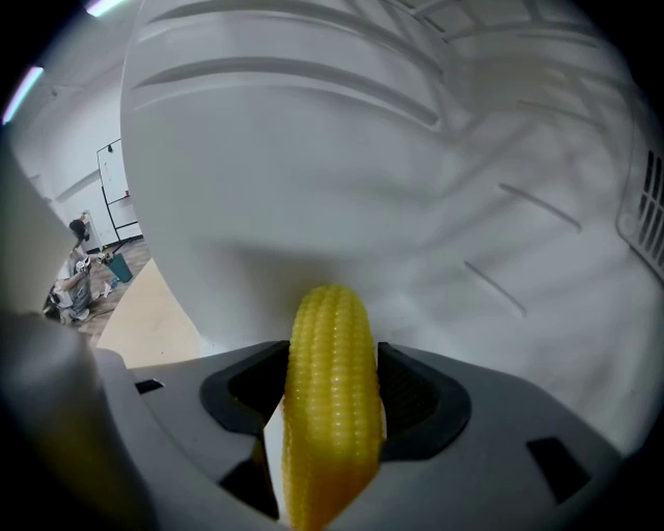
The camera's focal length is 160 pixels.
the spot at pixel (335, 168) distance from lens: 7.4 cm
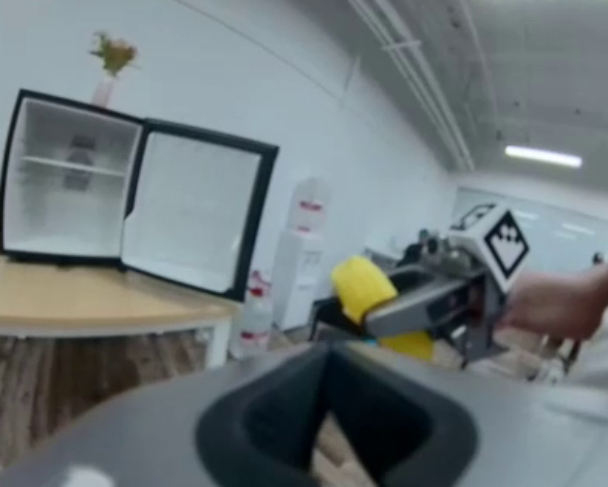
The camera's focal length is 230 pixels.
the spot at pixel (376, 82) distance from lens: 237.4 cm
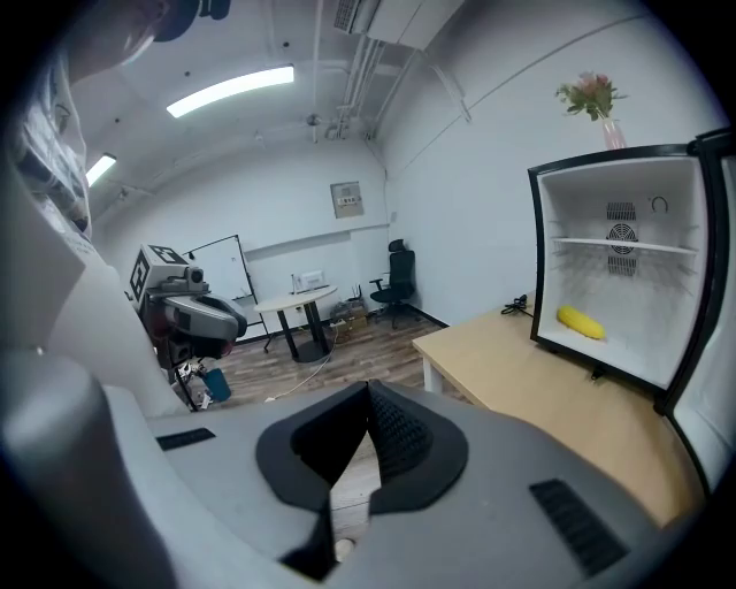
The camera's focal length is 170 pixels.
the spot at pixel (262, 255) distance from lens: 236.0 cm
